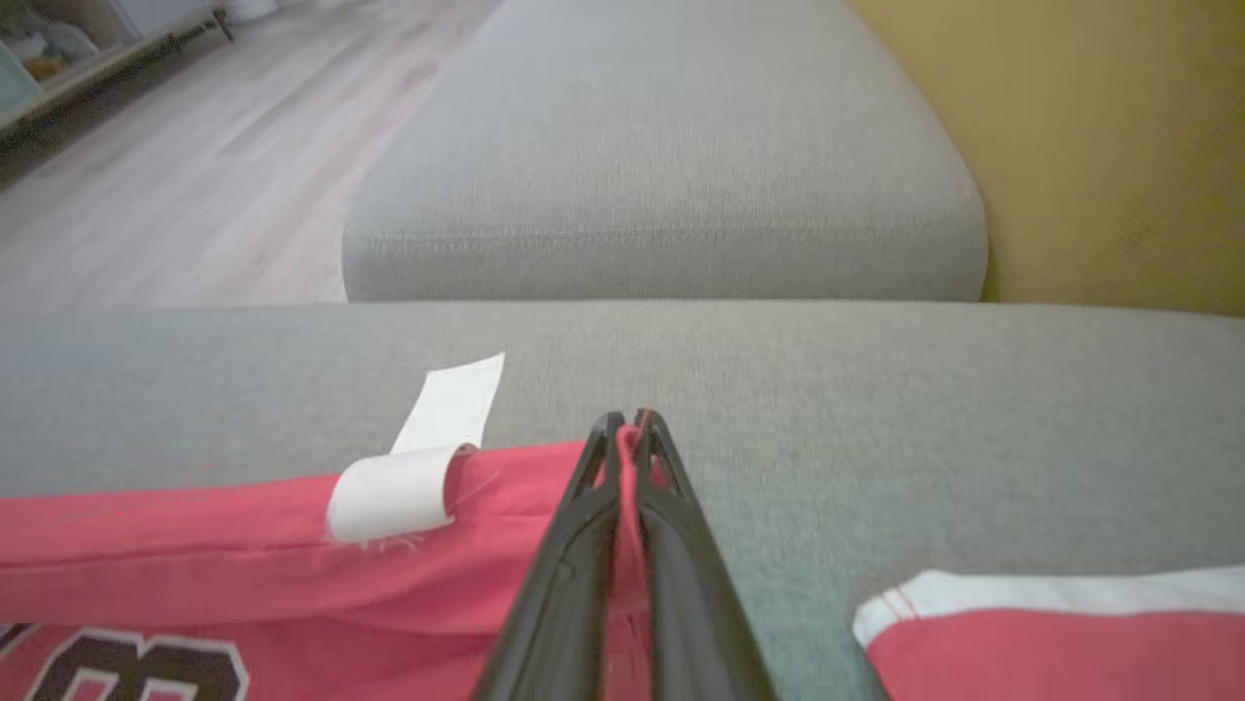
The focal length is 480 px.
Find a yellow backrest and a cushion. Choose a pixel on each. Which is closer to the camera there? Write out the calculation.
Yellow backrest: pixel (1083, 91), depth ≈ 30.3 cm
Cushion: pixel (655, 147), depth ≈ 38.6 cm
Compare the depths: 30.3 < 38.6
Answer: yellow backrest
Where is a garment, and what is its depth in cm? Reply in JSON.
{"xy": [239, 624], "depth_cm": 14.5}
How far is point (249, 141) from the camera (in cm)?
135.4
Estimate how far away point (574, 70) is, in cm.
47.5
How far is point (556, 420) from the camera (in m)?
0.202
